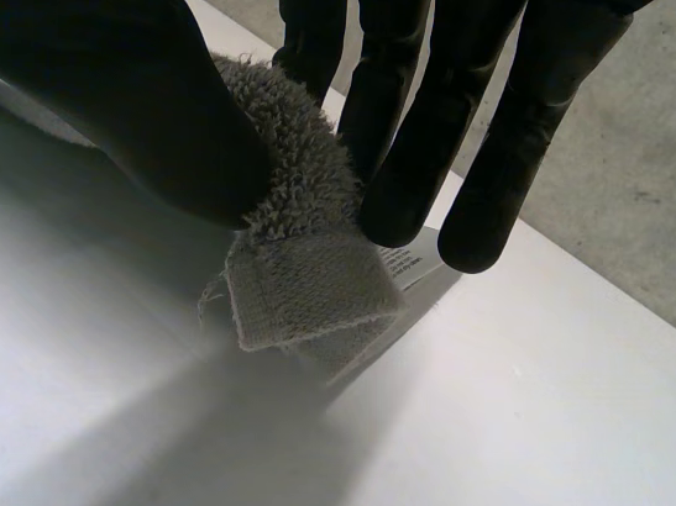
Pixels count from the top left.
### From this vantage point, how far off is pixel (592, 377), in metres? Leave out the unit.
0.46

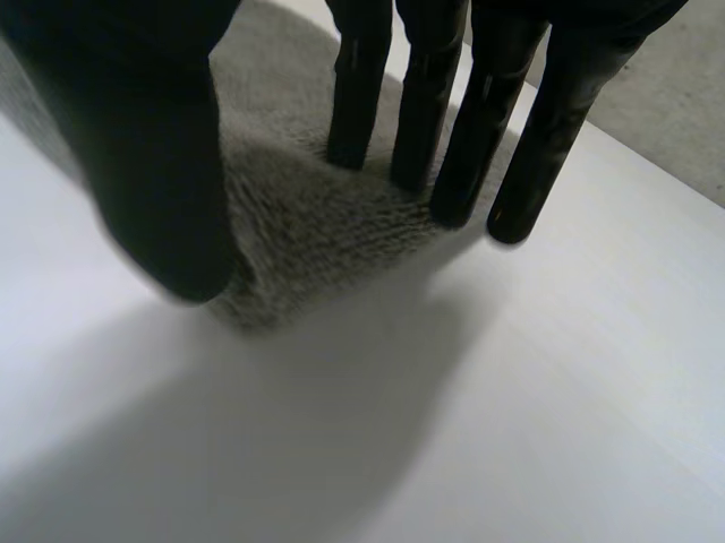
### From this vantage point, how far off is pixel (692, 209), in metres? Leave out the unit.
0.52

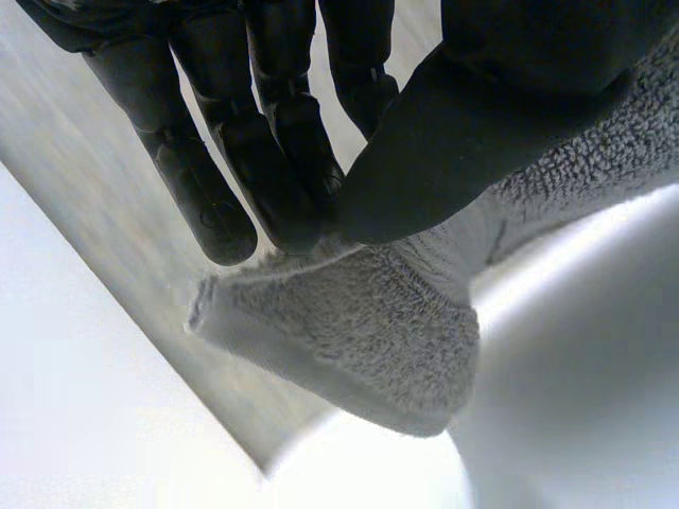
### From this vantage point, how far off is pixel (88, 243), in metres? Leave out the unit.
0.58

